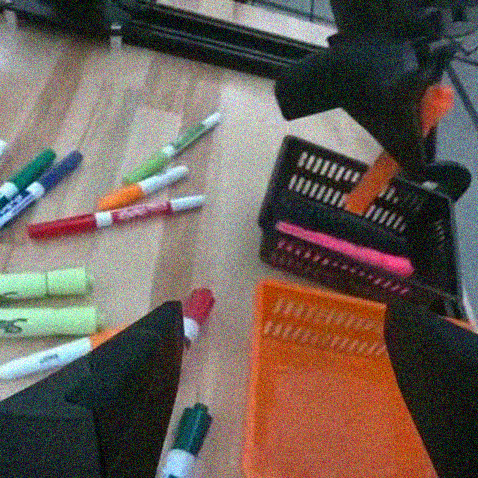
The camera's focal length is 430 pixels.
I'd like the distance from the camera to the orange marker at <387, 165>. about 12.0 inches
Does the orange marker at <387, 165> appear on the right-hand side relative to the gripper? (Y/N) Y
